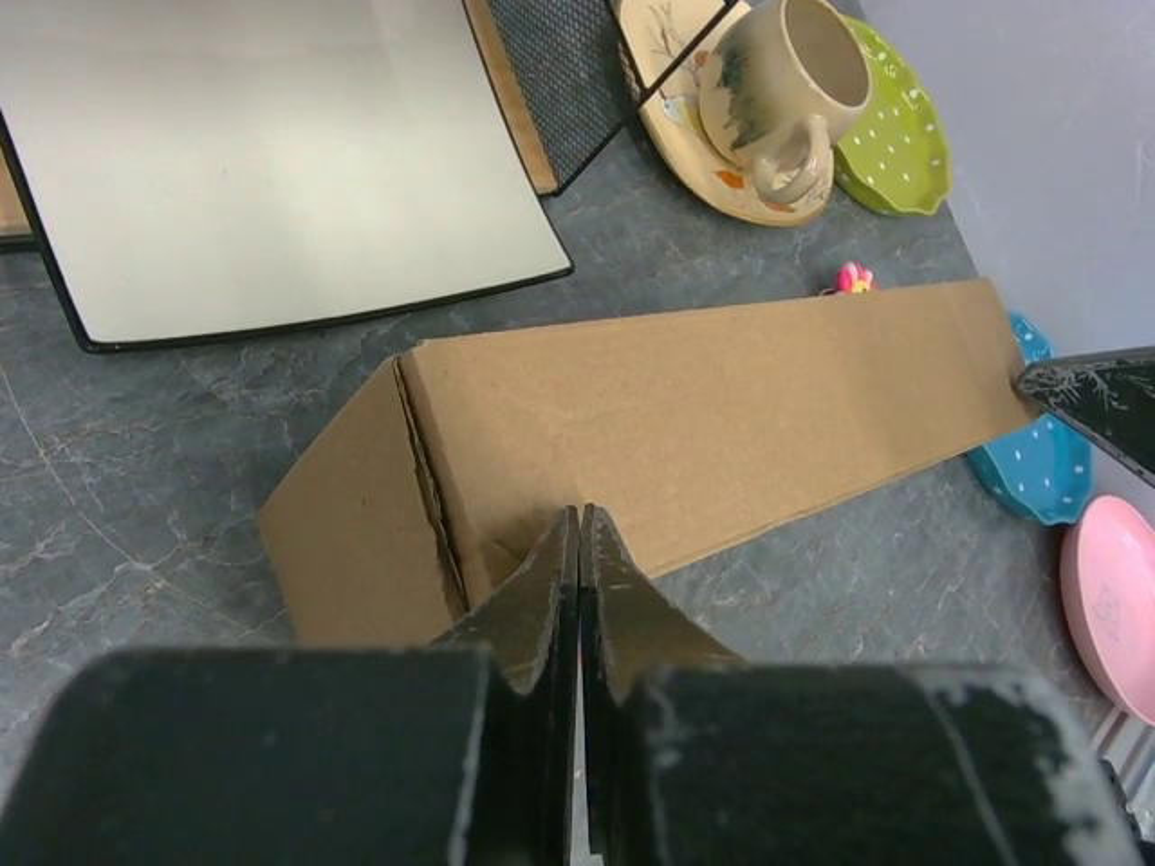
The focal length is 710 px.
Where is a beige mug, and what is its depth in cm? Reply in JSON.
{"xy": [784, 91], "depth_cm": 42.5}
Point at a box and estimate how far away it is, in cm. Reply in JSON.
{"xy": [715, 424], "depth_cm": 17.9}
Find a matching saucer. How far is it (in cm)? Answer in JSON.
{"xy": [659, 27], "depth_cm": 49.3}
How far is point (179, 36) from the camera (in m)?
0.29
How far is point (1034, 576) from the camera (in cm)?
59.3
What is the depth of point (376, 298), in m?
0.31
